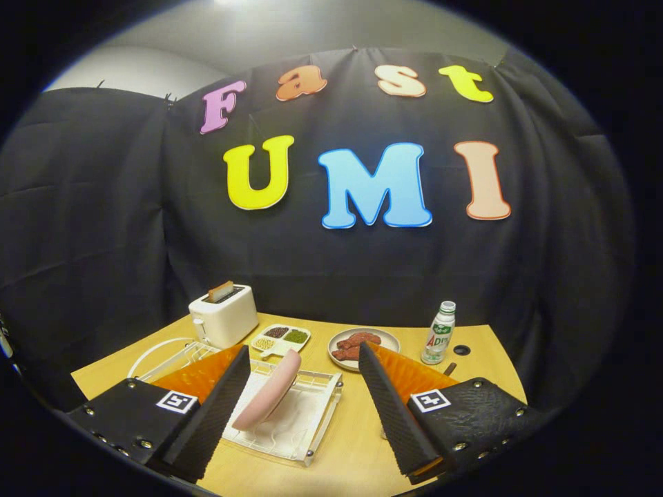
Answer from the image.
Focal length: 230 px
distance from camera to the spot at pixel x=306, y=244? Close to 76.6 cm.
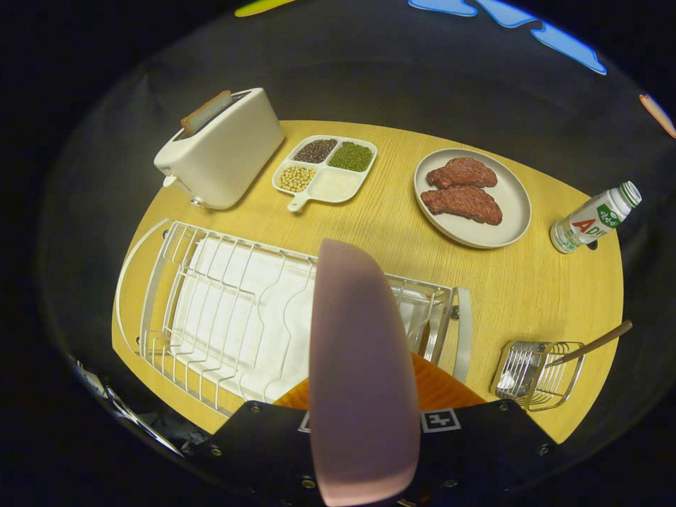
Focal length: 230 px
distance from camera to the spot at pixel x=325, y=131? Close to 42.6 cm.
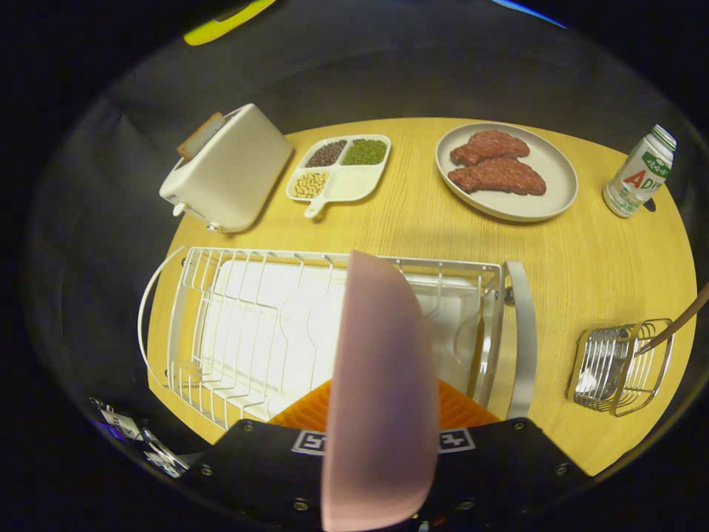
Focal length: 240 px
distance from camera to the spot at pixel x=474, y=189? Close to 25.9 cm.
